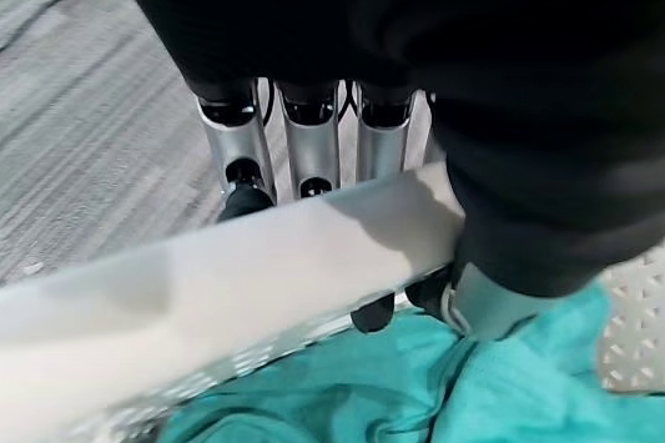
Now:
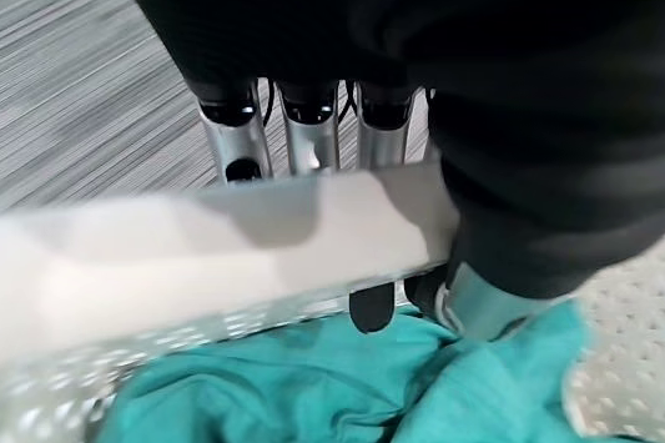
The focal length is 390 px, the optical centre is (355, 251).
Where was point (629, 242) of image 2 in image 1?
on the gripper
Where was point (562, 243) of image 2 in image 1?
on the gripper
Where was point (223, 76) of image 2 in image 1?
on the gripper
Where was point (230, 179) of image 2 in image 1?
on the gripper
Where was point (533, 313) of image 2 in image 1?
on the gripper
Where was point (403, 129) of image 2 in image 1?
on the gripper
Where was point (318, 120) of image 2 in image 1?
on the gripper
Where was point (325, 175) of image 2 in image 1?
moved
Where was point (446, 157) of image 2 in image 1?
on the gripper
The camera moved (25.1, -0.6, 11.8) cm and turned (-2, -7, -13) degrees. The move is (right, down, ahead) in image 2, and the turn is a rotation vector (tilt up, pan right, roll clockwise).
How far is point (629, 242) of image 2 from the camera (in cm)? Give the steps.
Match in image 1: it moves with the camera, so can't triangulate
Estimated depth ≈ 6.0 cm
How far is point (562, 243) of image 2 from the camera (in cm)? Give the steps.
Match in image 1: it moves with the camera, so can't triangulate
Estimated depth ≈ 6.0 cm
